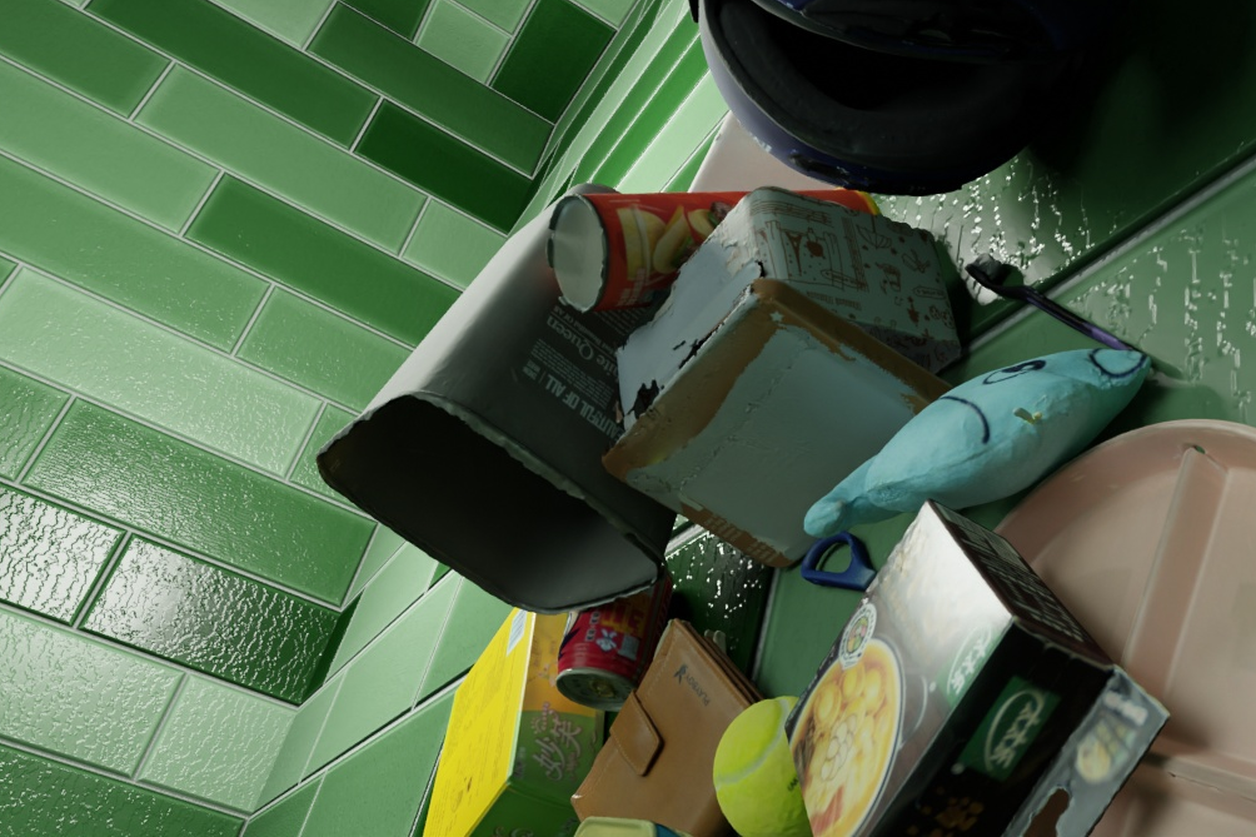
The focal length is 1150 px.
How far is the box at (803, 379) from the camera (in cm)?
63.0
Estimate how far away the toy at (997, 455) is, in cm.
49.4
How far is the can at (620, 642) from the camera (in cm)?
79.5
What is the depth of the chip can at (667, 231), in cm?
71.5
